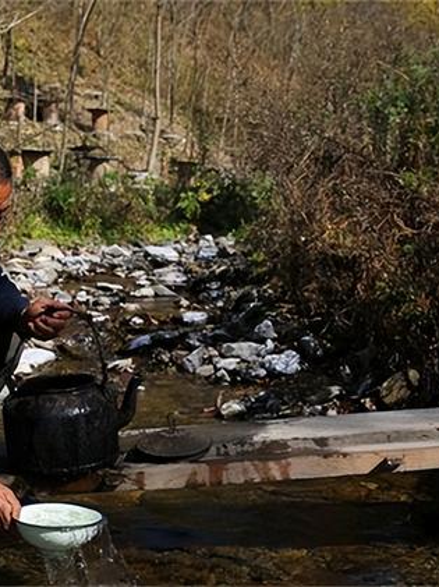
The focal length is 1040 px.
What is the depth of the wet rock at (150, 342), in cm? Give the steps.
Edge pixels: (125, 345), (182, 337)
Actual span ≈ 36.8 cm
Span in the image = √((182 - 125)² + (345 - 337)²) = 58 px
Distance = focal length · actual span / span in the image = 1040 · 36.8 / 58 = 659.9 cm
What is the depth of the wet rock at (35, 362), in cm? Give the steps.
Edge pixels: (19, 359), (55, 359)
Actual span ≈ 22.3 cm
Span in the image = 55 - 19 = 36 px
Distance = focal length · actual span / span in the image = 1040 · 22.3 / 36 = 644.2 cm
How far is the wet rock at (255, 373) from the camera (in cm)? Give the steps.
Edge pixels: (239, 372), (268, 373)
Actual span ≈ 16.5 cm
Span in the image = √((268 - 239)² + (373 - 372)²) = 29 px
Distance = focal length · actual span / span in the image = 1040 · 16.5 / 29 = 591.7 cm
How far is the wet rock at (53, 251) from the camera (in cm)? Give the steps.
Edge pixels: (39, 251), (64, 255)
Actual span ≈ 25.3 cm
Span in the image = √((64 - 39)² + (255 - 251)²) = 25 px
Distance = focal length · actual span / span in the image = 1040 · 25.3 / 25 = 1052.5 cm
